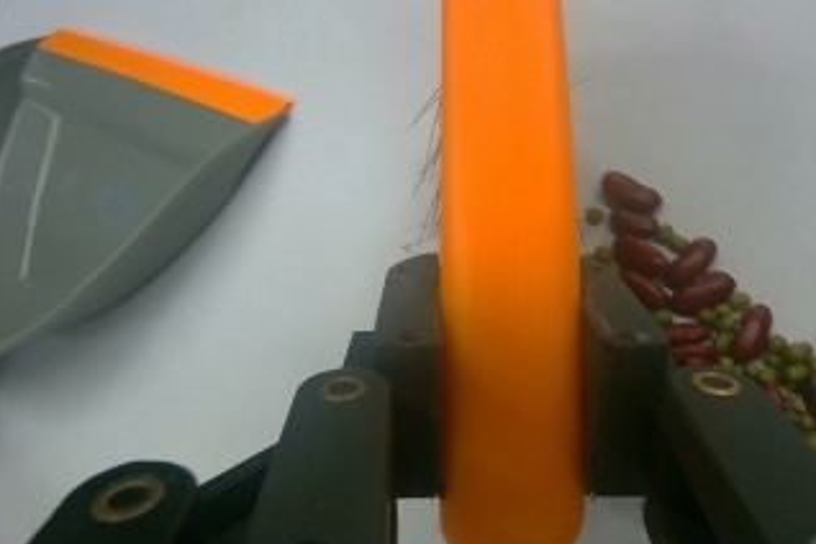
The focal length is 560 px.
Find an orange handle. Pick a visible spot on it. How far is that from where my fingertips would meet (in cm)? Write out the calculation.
Where the fingertips would meet: at (499, 350), depth ~ 11.2 cm
Orange handle: at (511, 291), depth ~ 8.8 cm
Forward = object depth - fingertip depth = 8.8 - 11.2 = -2.4 cm
Right of the fingertips ~ 0.0 cm
Down from the fingertips ~ -1.1 cm
Distance = sqrt(forward**2 + right**2 + down**2) = sqrt((-2.4)**2 + 0.0**2 + (-1.1)**2) = 2.6 cm
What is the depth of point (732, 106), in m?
0.151
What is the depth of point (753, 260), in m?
0.138
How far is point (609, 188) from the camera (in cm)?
15.4
